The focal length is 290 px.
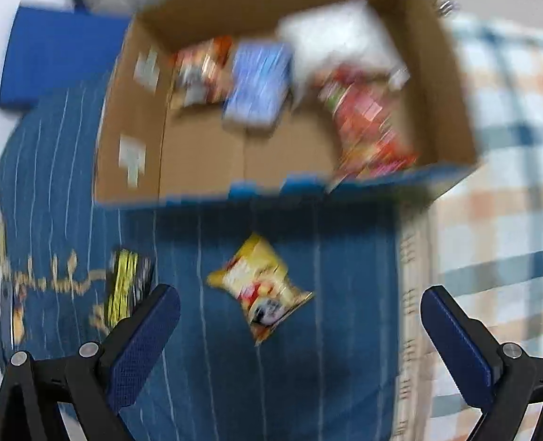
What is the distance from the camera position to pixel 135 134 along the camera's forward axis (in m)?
0.312

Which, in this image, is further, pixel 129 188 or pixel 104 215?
pixel 104 215

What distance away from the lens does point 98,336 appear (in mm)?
368

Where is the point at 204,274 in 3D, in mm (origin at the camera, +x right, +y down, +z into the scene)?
(-77, 62, 325)

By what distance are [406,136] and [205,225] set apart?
0.783 feet

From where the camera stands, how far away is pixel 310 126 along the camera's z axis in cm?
29.7

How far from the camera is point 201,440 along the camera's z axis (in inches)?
12.12

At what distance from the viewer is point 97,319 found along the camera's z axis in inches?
14.53

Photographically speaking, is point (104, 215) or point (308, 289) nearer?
point (308, 289)

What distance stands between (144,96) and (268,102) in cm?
16.8

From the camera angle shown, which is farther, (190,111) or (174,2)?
(190,111)

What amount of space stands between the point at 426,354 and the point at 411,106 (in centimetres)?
26.2

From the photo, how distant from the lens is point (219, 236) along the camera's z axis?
323 mm

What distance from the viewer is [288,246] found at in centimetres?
29.8

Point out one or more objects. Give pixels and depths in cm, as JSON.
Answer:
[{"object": "yellow bag", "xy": [259, 289], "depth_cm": 28.3}, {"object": "checked orange-and-blue cloth", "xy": [528, 176], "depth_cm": 21.9}, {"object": "white soft pack", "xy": [340, 30], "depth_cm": 24.1}, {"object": "blue striped blanket", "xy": [302, 379], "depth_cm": 28.2}, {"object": "black-and-yellow bag", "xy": [127, 285], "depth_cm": 34.4}, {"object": "red snack bag", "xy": [368, 120], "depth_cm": 24.6}]

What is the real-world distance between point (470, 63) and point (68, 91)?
67.1 cm

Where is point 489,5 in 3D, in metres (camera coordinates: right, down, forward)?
(1.041, -1.046, 0.816)

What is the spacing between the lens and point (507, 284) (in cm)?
22.4
